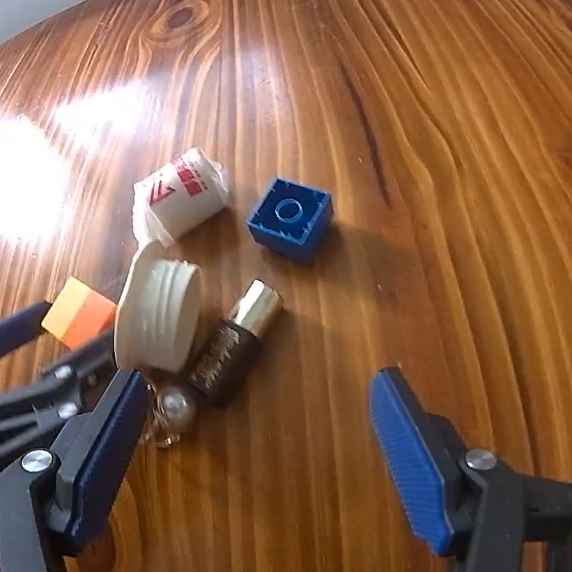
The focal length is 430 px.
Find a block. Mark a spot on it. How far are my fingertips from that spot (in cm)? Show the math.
Where the fingertips would meet: at (261, 383), depth ≈ 12.9 cm
Block: at (291, 221), depth ≈ 20.8 cm
Ahead = object depth - fingertip depth = 20.8 - 12.9 = 7.9 cm
Right of the fingertips ≈ 1.5 cm
Down from the fingertips ≈ -5.8 cm
Distance = √(ahead² + right² + down²) = √(7.9² + 1.5² + (-5.8)²) = 9.9 cm
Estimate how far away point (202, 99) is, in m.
0.31
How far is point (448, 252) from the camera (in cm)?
20.2
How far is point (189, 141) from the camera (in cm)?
28.7
